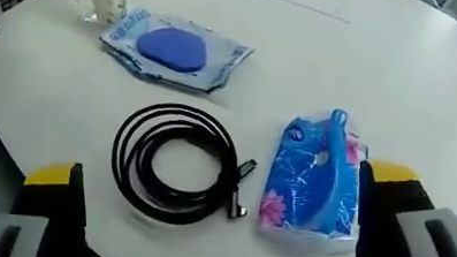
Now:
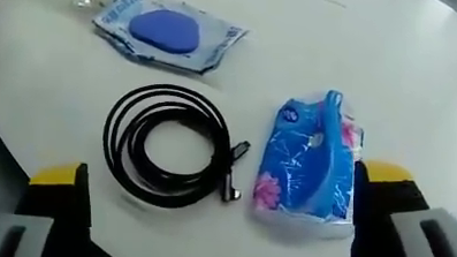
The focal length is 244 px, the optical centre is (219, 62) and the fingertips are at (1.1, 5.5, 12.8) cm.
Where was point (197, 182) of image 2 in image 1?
[204, 200]
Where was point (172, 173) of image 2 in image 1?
[179, 190]
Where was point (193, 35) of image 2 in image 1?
[201, 53]
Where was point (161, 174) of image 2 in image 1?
[169, 191]
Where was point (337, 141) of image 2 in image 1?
[342, 159]
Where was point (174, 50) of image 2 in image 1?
[181, 68]
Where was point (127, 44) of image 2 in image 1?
[134, 62]
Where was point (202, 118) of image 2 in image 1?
[209, 136]
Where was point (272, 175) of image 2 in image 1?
[277, 193]
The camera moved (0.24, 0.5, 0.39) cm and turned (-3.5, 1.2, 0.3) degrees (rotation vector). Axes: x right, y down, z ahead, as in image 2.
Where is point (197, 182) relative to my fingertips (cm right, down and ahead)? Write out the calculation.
Same point in image 1: (204, 200)
Lens distortion: too large to triangulate
Depth by eye ~ 18.8 cm
Right of the camera ~ -1.9 cm
Down from the camera ~ 10.2 cm
Offset = (right, down, depth) - fingertips = (-1.9, 10.2, 18.8) - (1.1, 5.5, 12.8) = (-3.0, 4.7, 6.0) cm
Would the fingertips close on that exact spot? no
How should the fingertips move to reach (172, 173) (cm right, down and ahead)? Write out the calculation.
Same point in image 1: (179, 190)
Lens distortion: too large to triangulate
Depth by eye ~ 19.4 cm
Right of the camera ~ -4.1 cm
Down from the camera ~ 9.7 cm
Offset = (right, down, depth) - fingertips = (-4.1, 9.7, 19.4) - (1.1, 5.5, 12.8) = (-5.2, 4.2, 6.6) cm
Would the fingertips close on that exact spot? no
